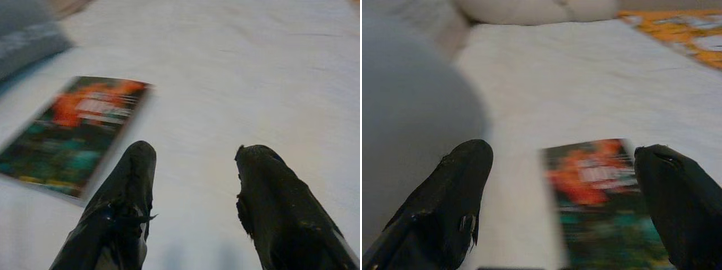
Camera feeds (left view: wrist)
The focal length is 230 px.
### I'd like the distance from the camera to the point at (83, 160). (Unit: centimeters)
about 29.3 centimeters

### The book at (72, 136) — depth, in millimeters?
about 319 millimeters

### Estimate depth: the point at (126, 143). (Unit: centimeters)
about 31.6 centimeters

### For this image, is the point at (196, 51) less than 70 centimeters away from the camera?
yes

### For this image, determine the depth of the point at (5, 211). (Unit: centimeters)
about 25.9 centimeters

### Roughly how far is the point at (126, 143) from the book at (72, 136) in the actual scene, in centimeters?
about 7.8 centimeters

